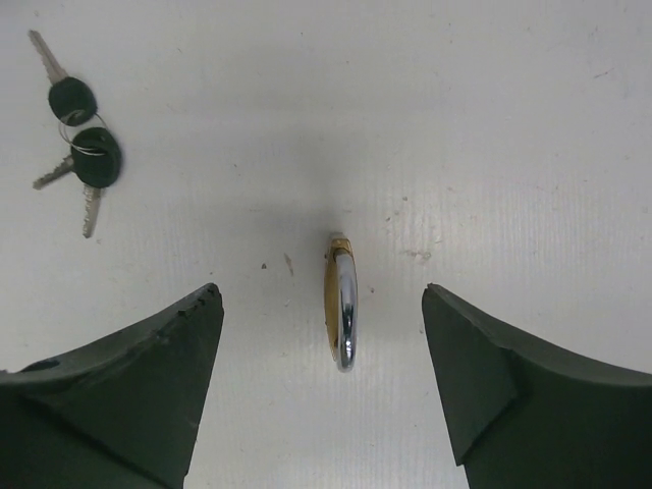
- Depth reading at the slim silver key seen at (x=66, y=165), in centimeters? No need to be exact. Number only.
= 25
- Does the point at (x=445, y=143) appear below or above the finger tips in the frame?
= Above
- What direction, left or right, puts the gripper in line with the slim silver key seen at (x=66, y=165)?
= left
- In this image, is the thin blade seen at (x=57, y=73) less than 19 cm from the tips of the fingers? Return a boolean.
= False
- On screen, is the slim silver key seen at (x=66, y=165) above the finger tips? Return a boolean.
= True
